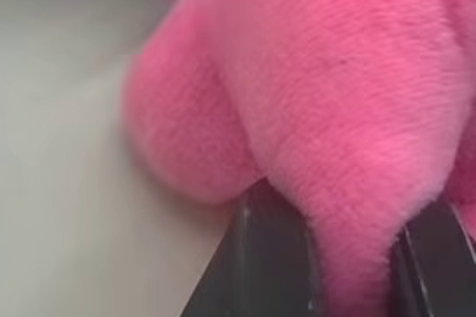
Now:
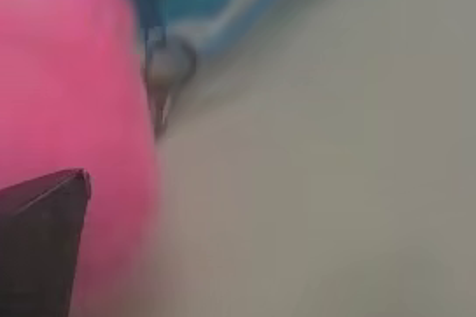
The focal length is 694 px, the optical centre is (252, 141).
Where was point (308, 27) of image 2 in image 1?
hidden
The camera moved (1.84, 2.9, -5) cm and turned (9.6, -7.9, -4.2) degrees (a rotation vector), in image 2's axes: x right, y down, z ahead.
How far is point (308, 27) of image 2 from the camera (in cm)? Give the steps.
In image 1: hidden, so can't triangulate
Depth ~ 19.8 cm
